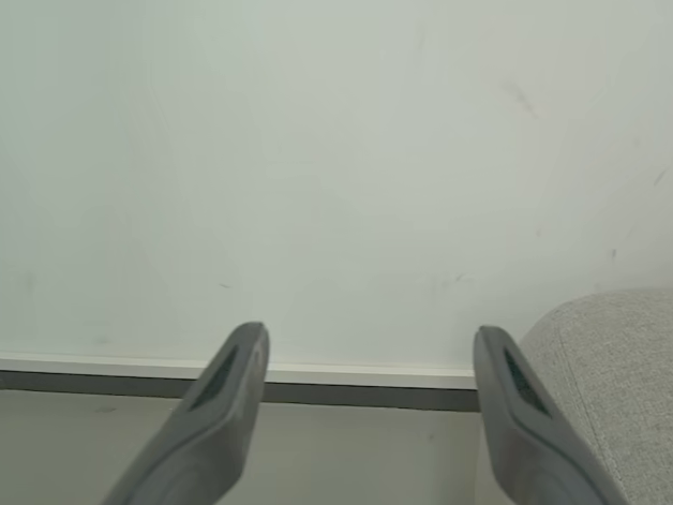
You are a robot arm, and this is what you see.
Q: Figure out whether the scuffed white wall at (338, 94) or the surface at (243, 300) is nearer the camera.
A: the scuffed white wall at (338, 94)
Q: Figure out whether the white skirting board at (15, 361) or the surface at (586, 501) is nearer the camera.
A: the surface at (586, 501)
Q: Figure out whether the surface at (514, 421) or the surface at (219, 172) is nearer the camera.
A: the surface at (514, 421)
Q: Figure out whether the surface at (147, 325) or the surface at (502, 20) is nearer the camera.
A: the surface at (502, 20)
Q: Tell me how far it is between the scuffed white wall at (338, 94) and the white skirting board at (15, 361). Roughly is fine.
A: 64 cm
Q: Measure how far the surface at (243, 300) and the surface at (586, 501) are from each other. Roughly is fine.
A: 66 cm
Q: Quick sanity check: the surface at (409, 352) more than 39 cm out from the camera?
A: yes
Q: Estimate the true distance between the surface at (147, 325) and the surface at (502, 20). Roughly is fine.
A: 59 cm
